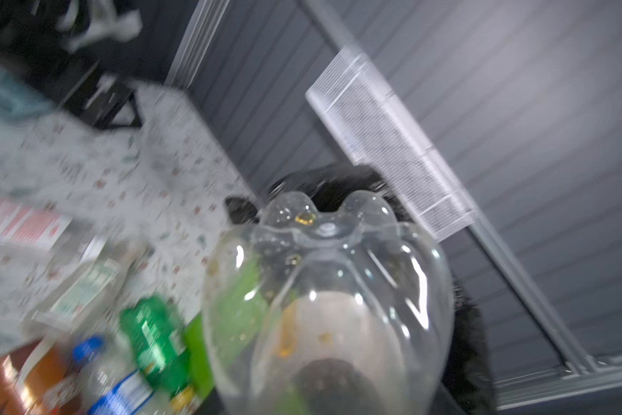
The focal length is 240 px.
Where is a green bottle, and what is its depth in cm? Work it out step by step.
Position in the image: (151, 323)
Edge pixels: (140, 299), (186, 403)
Size in the image = sqrt((186 - 140)^2 + (403 - 299)^2) = 114 px
True size: about 15.9 cm
Depth = focal length * true size / size in the image = 240 * 15.9 / 114 = 33.5 cm
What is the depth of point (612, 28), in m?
0.38
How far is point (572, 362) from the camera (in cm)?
48.8
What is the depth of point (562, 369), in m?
0.50
